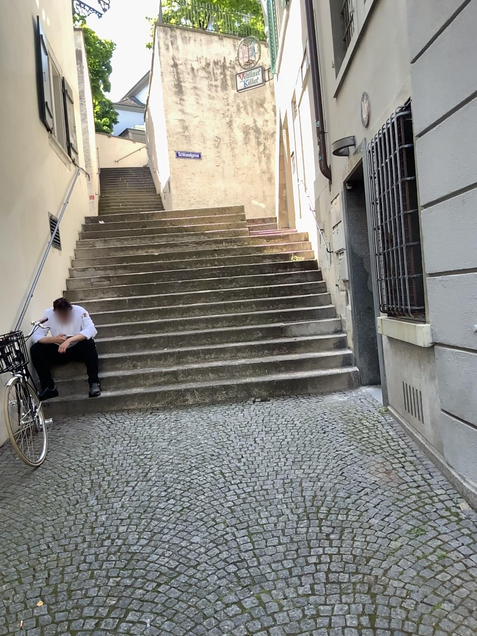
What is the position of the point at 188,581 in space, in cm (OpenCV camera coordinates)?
(-23, 120, 240)

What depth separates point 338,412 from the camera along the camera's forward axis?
15.2ft

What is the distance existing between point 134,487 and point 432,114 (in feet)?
9.34

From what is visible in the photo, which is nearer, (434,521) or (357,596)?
(357,596)

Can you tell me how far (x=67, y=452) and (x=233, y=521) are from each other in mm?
1849

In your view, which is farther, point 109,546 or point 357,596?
point 109,546

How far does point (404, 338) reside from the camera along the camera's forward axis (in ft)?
11.8

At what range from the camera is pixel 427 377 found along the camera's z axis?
3334 mm

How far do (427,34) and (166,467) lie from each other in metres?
3.12

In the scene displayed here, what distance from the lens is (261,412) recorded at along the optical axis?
4.89 meters

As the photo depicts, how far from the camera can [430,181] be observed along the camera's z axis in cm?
293

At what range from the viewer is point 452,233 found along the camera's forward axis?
2.78 meters

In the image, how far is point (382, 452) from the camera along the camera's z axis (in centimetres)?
364

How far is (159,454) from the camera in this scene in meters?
4.00

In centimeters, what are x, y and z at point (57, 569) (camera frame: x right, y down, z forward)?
(-88, 123, 257)

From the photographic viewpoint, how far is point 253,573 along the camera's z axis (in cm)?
241

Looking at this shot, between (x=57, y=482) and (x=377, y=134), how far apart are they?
3.29 m

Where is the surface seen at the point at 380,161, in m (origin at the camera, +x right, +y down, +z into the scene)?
(0.98, -1.08, 3.71)

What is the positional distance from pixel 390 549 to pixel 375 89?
3.13 m

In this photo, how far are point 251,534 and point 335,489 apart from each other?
663mm
